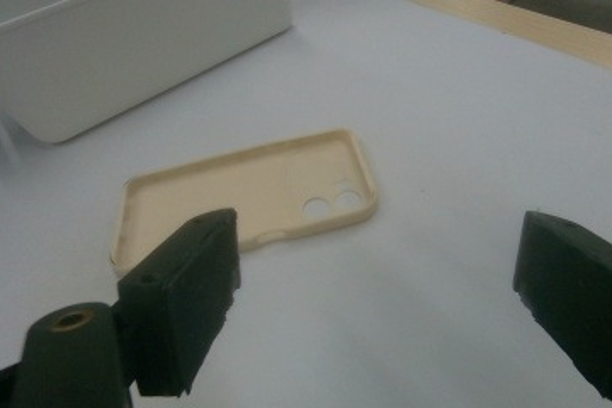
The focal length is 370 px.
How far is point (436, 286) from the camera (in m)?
0.200
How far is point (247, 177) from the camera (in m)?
0.262
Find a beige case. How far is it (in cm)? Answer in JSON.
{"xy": [296, 186], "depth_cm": 25.3}
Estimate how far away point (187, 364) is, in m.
0.070
